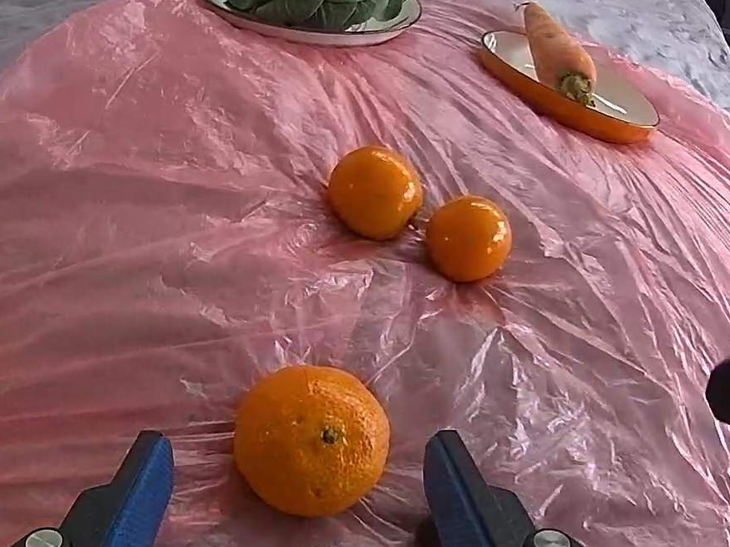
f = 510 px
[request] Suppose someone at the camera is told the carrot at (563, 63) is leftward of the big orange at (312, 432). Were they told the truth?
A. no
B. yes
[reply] A.
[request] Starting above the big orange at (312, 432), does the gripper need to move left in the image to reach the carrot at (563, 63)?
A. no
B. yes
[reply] A.
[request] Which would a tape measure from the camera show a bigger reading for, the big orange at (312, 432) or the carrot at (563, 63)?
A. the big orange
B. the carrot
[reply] B.
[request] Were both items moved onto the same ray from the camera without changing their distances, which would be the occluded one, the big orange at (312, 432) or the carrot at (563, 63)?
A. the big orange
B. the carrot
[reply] B.
